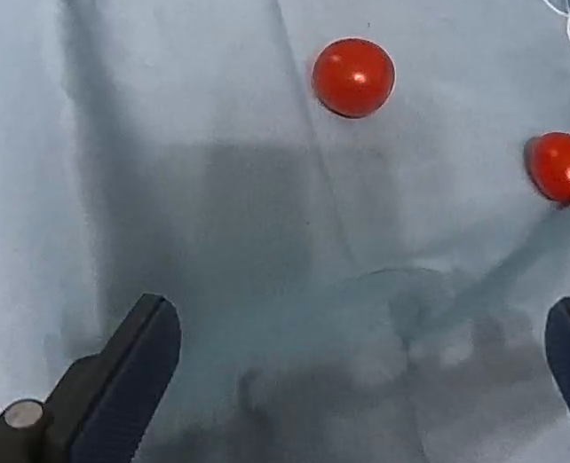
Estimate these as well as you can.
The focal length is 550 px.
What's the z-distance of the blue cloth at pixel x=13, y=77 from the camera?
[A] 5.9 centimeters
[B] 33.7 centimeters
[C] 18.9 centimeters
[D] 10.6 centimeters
[C] 18.9 centimeters
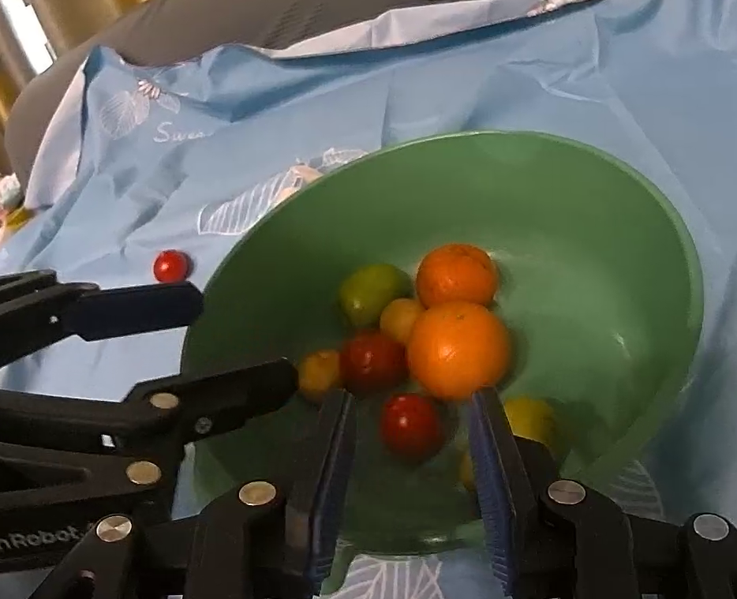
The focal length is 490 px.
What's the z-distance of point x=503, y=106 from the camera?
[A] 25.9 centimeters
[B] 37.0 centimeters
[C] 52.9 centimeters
[B] 37.0 centimeters
